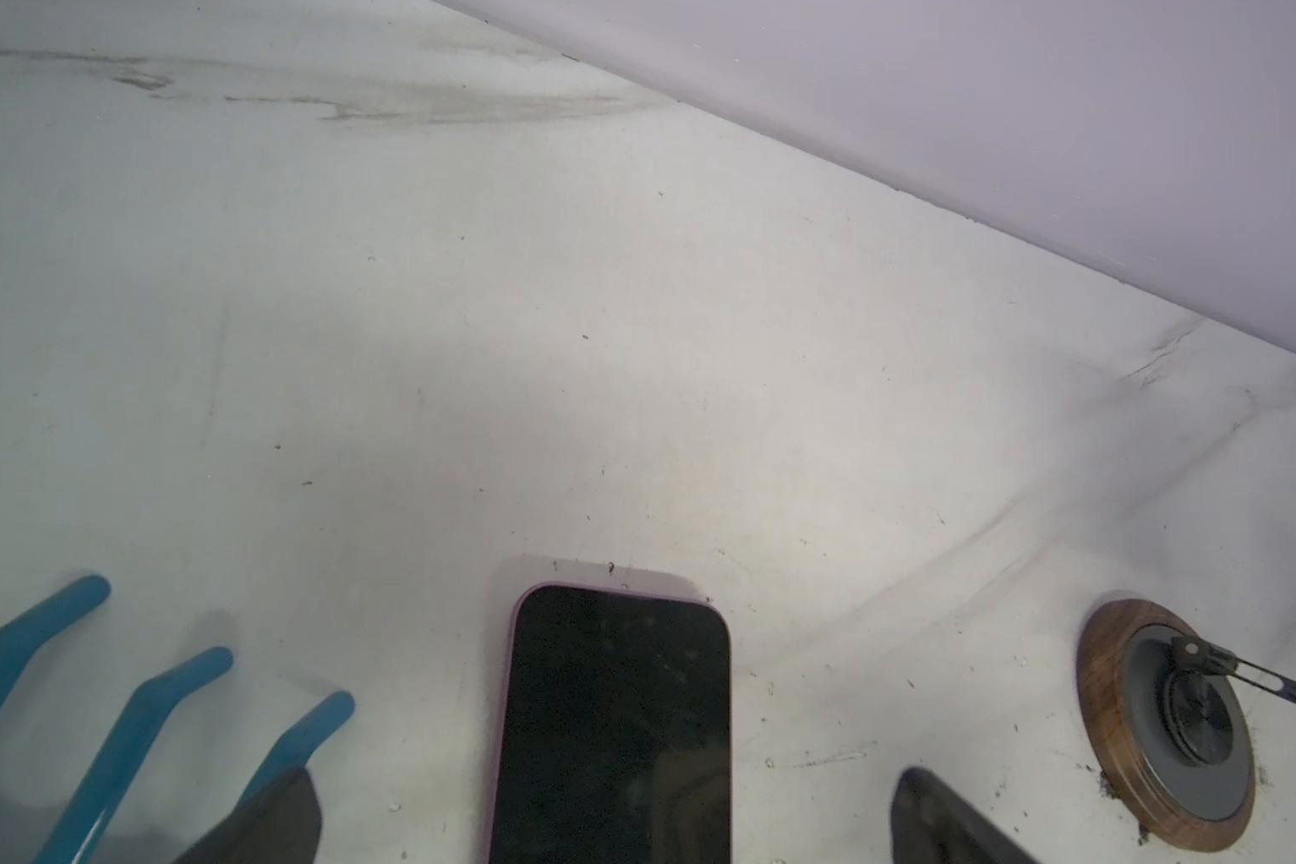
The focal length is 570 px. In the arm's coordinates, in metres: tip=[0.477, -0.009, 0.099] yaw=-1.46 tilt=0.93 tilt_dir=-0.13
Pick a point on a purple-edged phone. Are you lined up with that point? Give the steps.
Purple-edged phone: pixel (610, 832)
Where the gripper would land if lowered vertically: (534, 779)
Offset right in the image ≈ 0.022 m
Offset up in the image ≈ -0.012 m
Image right, in the arm's axes = (cos(yaw), sin(yaw)) = (cos(-1.46), sin(-1.46)) = (0.111, -0.994)
Image up, in the arm's axes = (-sin(yaw), cos(yaw)) = (0.994, 0.111)
Move = offset right * image right + offset up * image up = 0.022 * (0.111, -0.994) + (-0.012) * (0.994, 0.111) = (-0.009, -0.023) m
New position = tip + move = (0.477, -0.009) + (-0.009, -0.023) = (0.468, -0.032) m
Distance to move = sqrt((-0.009)^2 + (-0.023)^2) = 0.025 m
Lined up (within 0.02 m)? 0.025 >= 0.02, so no
